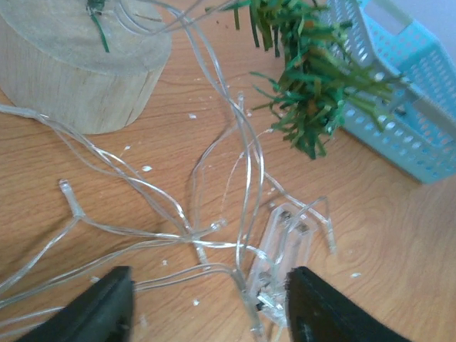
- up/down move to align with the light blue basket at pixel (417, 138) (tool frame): down by 1.1 inches
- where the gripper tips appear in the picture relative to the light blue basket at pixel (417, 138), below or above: below
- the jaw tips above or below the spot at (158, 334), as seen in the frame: above
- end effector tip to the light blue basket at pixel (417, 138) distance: 13.5 inches
